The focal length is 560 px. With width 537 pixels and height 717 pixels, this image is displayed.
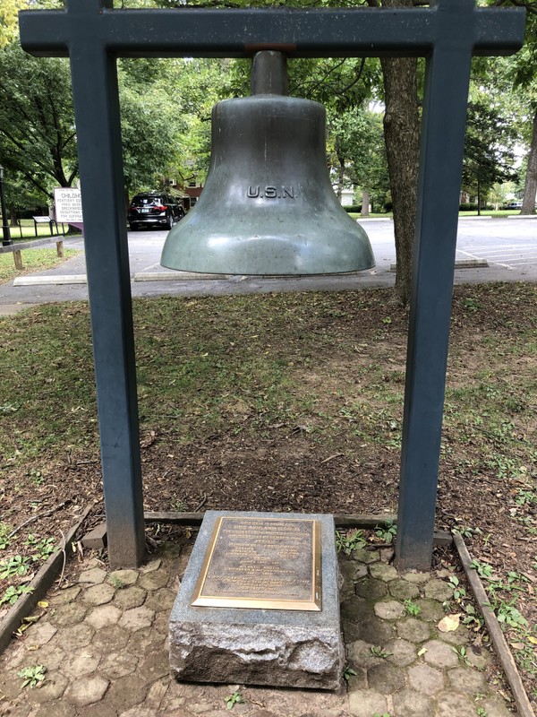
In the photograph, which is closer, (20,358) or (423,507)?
(423,507)

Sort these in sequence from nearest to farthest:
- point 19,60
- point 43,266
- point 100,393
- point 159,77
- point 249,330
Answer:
point 100,393, point 249,330, point 43,266, point 19,60, point 159,77

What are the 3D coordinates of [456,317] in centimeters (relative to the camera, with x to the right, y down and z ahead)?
(247, -53, 738)

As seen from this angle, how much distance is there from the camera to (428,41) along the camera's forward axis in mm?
2133

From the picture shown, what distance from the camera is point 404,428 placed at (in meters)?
2.66

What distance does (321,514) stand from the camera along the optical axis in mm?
2818

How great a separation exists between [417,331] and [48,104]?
2221 centimetres

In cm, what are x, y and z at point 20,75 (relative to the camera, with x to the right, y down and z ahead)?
(-857, -975, 1944)

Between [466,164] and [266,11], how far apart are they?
36191 millimetres

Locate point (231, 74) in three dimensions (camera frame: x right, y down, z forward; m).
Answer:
(-0.57, -4.37, 8.70)

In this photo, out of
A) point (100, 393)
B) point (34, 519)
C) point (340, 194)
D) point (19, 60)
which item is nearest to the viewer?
point (100, 393)

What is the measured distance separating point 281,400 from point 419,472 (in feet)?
7.81

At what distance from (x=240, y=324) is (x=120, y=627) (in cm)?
519

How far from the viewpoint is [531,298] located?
8406 millimetres

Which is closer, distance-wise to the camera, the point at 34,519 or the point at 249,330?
the point at 34,519

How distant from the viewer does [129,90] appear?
72.7 ft

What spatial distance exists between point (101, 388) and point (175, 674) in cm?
123

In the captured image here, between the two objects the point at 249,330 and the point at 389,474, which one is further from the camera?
the point at 249,330

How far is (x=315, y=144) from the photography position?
204 centimetres

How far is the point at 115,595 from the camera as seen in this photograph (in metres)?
2.67

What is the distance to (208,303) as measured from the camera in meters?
8.77

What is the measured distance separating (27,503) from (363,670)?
7.29ft

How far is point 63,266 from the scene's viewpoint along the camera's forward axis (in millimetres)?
13508
